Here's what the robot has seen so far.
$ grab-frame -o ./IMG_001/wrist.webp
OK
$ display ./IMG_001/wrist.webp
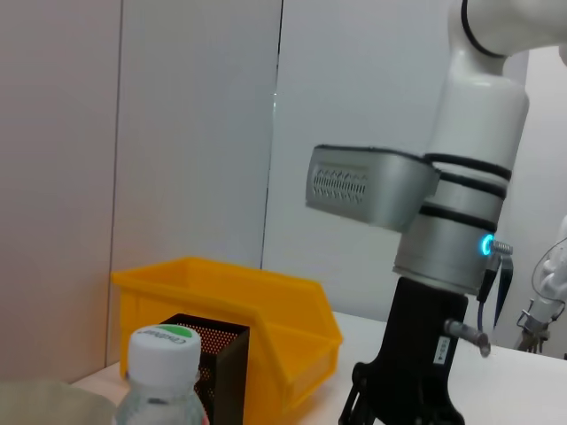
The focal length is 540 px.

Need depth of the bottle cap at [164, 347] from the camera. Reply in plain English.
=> The bottle cap at [164, 347] appears at a camera distance of 23.1 cm.
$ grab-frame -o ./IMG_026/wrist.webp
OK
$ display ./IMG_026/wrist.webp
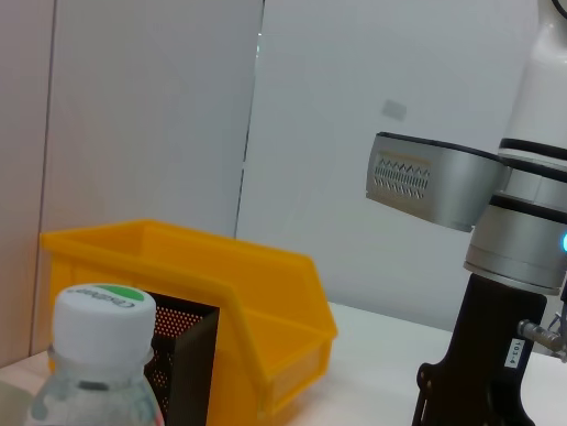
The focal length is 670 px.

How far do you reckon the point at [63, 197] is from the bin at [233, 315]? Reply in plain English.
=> The 3D distance between the point at [63, 197] and the bin at [233, 315] comes to 22.6 cm.
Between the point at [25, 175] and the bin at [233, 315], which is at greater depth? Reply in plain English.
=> Measured from the camera, the farther of the point at [25, 175] and the bin at [233, 315] is the point at [25, 175].
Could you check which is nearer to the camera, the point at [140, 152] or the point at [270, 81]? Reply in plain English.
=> For the point at [140, 152] versus the point at [270, 81], closer to the camera is the point at [140, 152].
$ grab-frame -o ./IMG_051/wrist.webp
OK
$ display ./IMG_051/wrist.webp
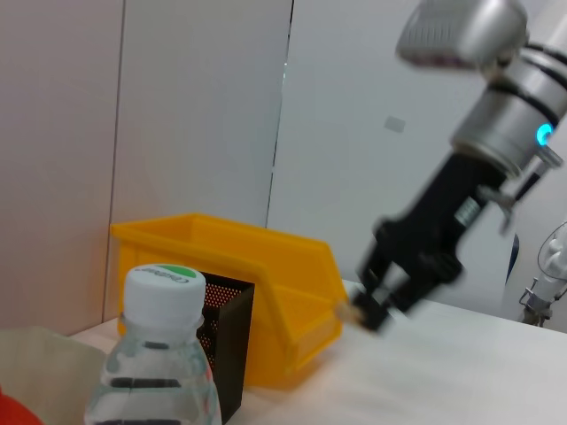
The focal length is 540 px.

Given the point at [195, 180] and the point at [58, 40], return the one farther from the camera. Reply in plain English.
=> When the point at [195, 180] and the point at [58, 40] are compared by camera distance, the farther is the point at [195, 180].
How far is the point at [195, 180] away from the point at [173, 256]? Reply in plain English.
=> A straight line from the point at [195, 180] to the point at [173, 256] would be 22.9 cm long.
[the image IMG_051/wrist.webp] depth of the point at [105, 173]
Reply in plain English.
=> The point at [105, 173] is at a depth of 56.5 cm.
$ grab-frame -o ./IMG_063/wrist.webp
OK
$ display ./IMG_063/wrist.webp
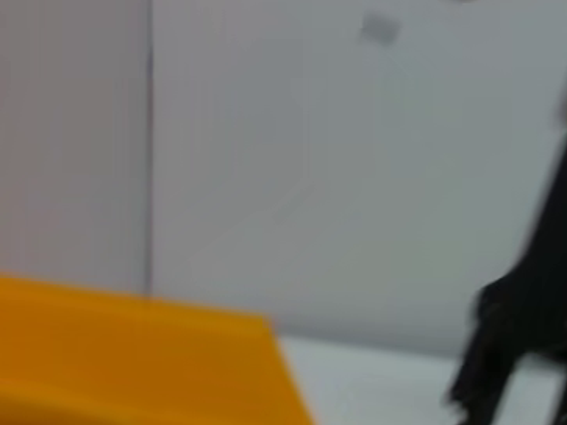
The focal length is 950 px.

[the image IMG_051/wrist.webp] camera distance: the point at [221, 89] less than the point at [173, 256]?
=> No.
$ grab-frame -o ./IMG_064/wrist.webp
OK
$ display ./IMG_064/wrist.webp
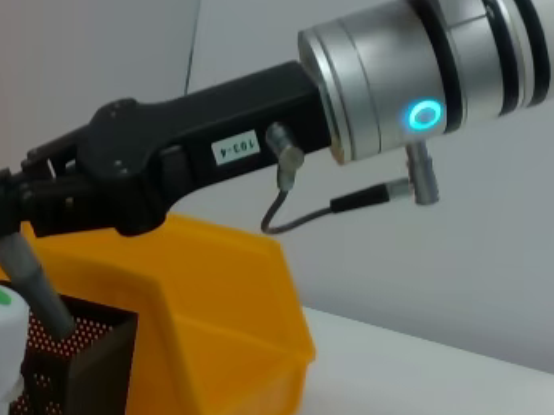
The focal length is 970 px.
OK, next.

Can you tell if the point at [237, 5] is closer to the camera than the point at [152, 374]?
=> No.
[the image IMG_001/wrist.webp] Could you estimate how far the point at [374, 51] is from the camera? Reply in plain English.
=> The distance from the camera to the point at [374, 51] is 89.4 cm.
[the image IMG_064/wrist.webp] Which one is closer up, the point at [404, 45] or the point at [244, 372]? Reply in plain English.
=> Measured from the camera, the closer of the point at [404, 45] and the point at [244, 372] is the point at [404, 45].
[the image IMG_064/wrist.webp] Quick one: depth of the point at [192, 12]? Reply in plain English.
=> The range from the camera to the point at [192, 12] is 91.5 cm.
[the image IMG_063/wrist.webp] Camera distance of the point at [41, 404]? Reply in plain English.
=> Judging by eye, the point at [41, 404] is 39.5 cm from the camera.
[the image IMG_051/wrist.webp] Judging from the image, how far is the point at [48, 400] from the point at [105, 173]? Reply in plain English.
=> Straight-line distance, the point at [48, 400] to the point at [105, 173]: 24.3 cm.
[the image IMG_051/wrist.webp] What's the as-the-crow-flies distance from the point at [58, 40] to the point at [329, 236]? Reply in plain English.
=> The direct distance between the point at [58, 40] and the point at [329, 236] works out to 56.5 cm.
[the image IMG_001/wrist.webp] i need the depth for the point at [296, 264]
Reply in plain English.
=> The z-distance from the camera to the point at [296, 264] is 97.6 cm.
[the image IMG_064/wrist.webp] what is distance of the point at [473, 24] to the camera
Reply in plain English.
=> In camera coordinates, the point at [473, 24] has a depth of 37.6 cm.
